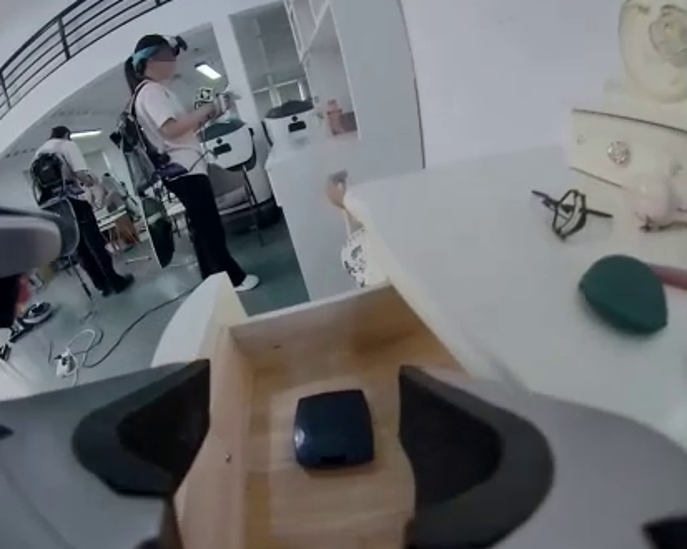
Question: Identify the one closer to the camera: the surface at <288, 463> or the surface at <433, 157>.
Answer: The surface at <288, 463> is nearer.

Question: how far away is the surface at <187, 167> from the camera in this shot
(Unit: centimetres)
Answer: 110.3 centimetres, roughly.

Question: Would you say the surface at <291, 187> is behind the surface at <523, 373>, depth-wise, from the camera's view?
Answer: Yes.

